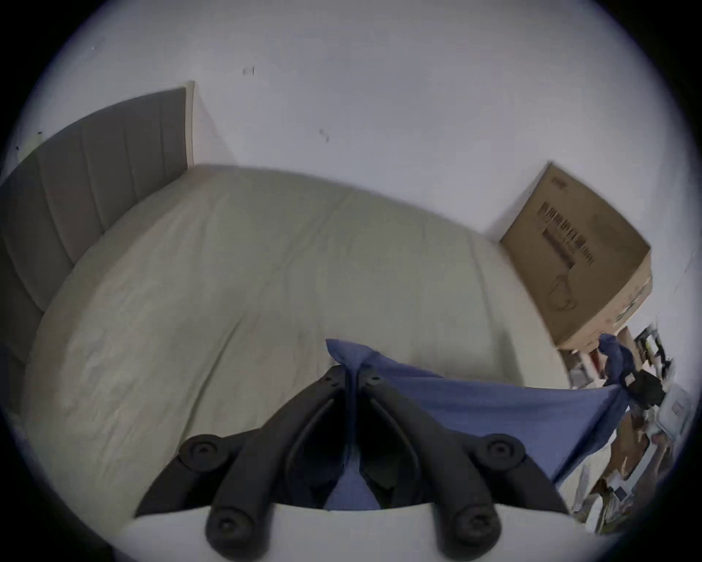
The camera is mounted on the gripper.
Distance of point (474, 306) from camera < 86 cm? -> Yep.
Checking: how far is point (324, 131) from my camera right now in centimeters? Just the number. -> 60.5
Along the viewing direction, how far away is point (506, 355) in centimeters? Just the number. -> 37.5
